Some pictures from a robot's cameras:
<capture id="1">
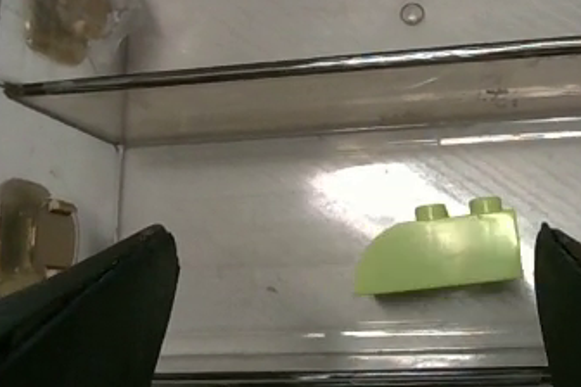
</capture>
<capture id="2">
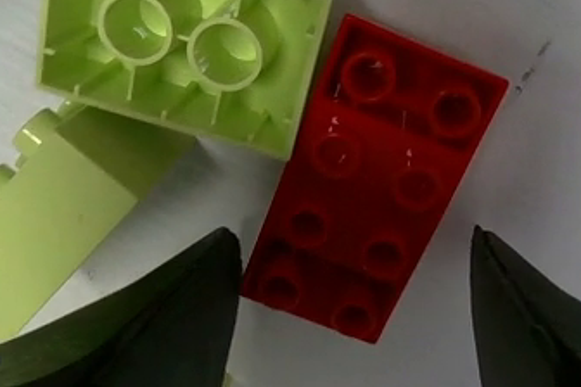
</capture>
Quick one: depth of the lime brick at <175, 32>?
5 inches
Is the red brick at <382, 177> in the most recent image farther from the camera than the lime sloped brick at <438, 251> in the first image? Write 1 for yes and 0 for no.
0
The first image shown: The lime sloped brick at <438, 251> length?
2 inches
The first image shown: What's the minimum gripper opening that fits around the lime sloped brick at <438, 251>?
1 inch
